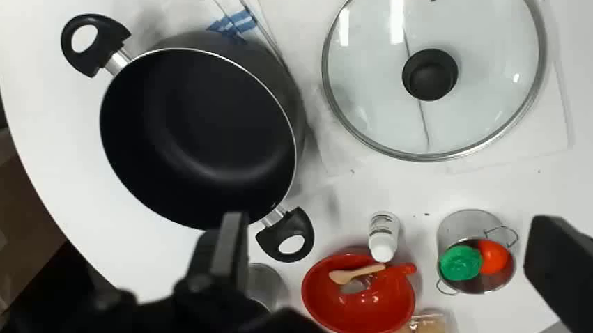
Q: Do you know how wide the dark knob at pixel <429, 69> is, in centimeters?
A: 5.7 cm
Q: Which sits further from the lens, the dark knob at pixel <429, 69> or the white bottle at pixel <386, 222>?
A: The white bottle
